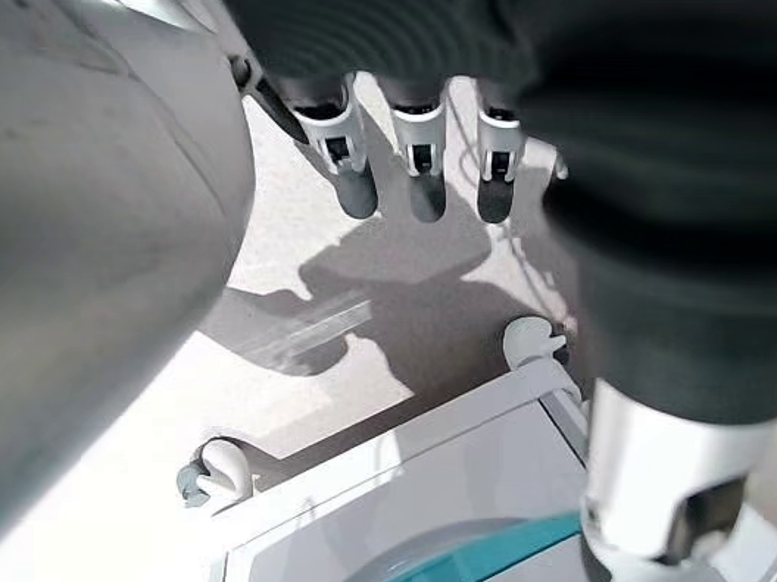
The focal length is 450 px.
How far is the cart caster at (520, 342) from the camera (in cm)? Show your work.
Physical span ≈ 9.0 cm
Opposite edges: (503, 347), (552, 333)
Span in the image = √((552 - 503)² + (347 - 333)²) = 51 px
Distance from the camera = focal length · physical span / span in the image = 450 · 9.0 / 51 = 79.4 cm
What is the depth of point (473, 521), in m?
0.53
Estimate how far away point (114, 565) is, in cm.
84.4
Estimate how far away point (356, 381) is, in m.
0.78
